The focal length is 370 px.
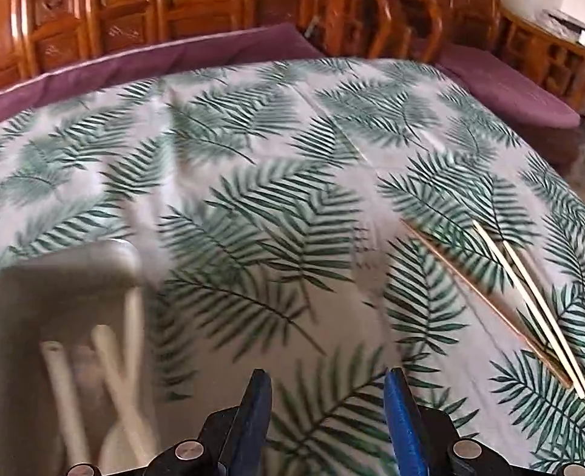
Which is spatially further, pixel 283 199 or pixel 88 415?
pixel 283 199

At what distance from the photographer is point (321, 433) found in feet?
0.650

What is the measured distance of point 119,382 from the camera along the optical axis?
20.0 cm

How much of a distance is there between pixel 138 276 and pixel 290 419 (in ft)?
0.472

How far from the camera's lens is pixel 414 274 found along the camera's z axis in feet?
0.937

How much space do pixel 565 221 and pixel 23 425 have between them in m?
0.558

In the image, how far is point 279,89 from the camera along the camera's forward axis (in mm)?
500

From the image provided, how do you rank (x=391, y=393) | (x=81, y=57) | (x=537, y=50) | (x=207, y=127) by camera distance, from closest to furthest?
(x=391, y=393) < (x=207, y=127) < (x=81, y=57) < (x=537, y=50)

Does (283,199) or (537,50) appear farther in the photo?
(537,50)

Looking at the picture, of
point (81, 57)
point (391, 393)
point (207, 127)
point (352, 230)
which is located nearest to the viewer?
point (391, 393)

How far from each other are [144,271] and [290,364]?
13.4cm

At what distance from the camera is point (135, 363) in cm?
21.3

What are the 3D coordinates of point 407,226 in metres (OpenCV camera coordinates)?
(0.101, -0.012, 0.320)

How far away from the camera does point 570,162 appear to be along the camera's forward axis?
3.399 feet

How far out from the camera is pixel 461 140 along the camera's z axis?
448 millimetres

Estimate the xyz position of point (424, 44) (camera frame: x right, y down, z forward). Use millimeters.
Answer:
(284, -452, 733)

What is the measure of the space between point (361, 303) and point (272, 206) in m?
0.120

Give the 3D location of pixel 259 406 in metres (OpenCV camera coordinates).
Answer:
(-0.011, 0.050, 0.104)

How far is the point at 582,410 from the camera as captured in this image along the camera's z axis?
0.664ft

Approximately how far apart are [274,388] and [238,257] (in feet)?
0.359

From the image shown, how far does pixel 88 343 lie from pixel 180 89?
0.390m

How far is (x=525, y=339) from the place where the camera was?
24.6 cm

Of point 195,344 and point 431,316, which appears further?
point 431,316
